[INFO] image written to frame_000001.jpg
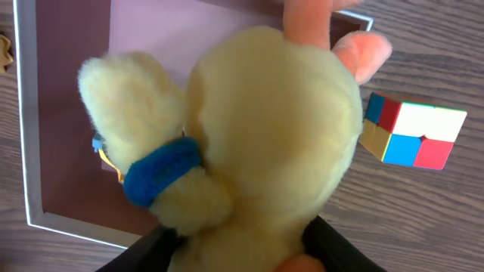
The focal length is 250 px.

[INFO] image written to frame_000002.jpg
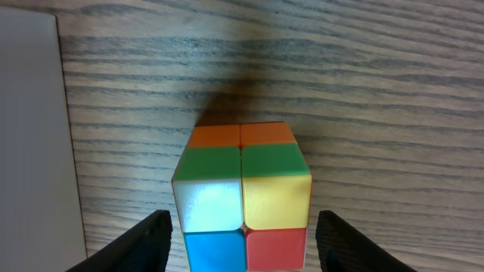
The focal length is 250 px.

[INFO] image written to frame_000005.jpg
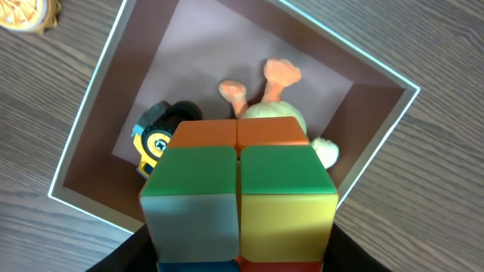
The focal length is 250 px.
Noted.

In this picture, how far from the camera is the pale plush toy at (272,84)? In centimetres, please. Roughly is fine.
22
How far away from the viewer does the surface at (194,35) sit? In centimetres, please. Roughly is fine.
23
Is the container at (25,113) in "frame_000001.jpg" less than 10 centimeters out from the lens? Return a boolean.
false
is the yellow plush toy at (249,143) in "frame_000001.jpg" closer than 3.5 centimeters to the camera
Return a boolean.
false
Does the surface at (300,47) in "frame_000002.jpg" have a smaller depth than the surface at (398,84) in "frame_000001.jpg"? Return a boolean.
true
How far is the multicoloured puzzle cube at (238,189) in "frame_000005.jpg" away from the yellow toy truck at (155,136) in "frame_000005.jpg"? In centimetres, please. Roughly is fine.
14
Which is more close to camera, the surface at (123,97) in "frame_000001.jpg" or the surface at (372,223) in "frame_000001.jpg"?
surface at (123,97) in "frame_000001.jpg"
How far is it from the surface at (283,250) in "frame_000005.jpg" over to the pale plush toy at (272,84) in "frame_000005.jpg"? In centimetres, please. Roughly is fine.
17
